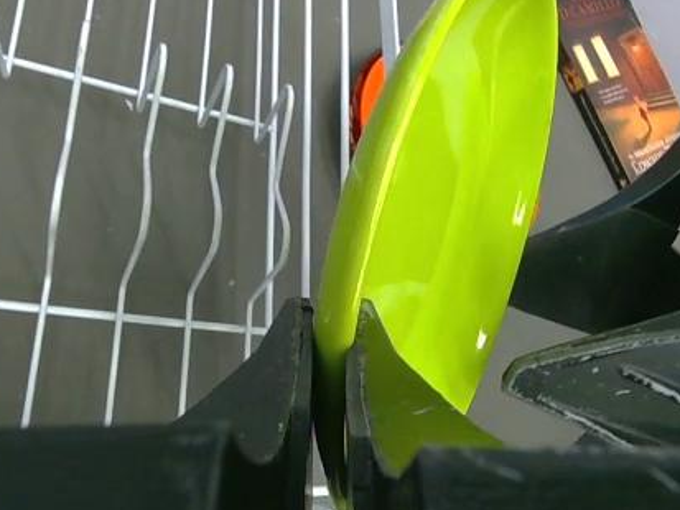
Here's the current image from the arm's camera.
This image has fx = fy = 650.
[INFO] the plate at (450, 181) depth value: 196 millimetres.
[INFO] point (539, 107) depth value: 212 millimetres.
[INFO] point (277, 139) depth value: 372 millimetres.
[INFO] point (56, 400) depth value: 271 millimetres.
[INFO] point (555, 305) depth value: 285 millimetres.
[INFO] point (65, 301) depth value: 283 millimetres.
